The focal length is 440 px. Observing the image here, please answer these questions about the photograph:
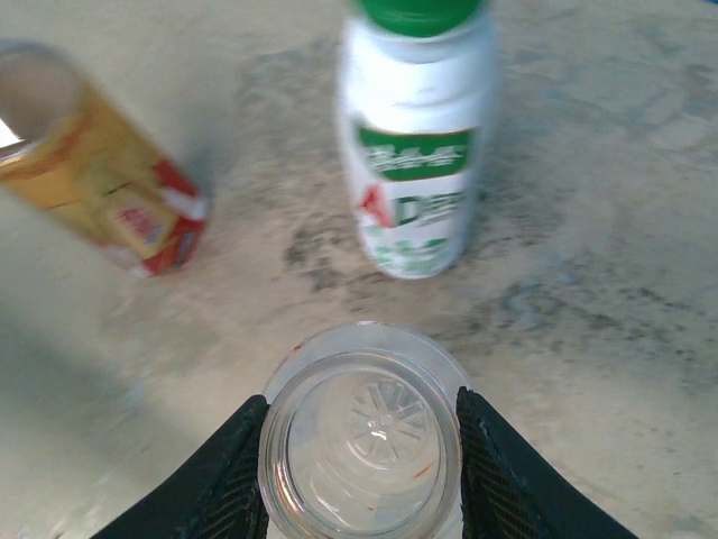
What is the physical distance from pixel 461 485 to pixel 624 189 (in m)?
0.279

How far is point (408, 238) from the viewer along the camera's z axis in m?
0.222

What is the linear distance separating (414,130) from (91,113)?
0.149m

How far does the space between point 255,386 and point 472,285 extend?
0.152 metres

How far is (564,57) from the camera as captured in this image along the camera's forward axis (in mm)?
334

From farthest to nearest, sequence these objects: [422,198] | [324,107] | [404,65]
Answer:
[324,107], [422,198], [404,65]

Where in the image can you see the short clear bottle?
(361, 432)

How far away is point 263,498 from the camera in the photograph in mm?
83

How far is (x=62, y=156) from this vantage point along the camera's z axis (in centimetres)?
18.8

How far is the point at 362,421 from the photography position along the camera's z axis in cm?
10.6

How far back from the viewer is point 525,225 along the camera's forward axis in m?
0.293

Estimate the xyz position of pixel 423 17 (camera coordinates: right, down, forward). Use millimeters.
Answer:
(17, -65, 113)

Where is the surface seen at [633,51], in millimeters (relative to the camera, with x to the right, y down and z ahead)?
(209, -164, 331)

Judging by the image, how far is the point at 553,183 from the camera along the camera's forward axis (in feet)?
0.987

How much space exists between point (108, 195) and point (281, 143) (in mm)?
144

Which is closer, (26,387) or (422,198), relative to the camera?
(422,198)

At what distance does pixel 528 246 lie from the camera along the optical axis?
287 millimetres

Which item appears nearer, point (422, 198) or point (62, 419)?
point (422, 198)
